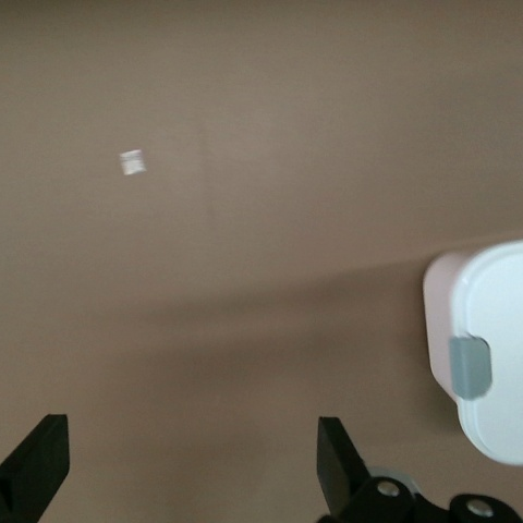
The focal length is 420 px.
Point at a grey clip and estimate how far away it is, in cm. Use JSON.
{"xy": [471, 359], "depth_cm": 41.9}
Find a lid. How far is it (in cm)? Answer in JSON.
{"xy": [509, 294], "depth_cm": 41.3}
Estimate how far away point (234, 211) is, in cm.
53.2
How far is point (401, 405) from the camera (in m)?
0.568
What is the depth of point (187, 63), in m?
0.505
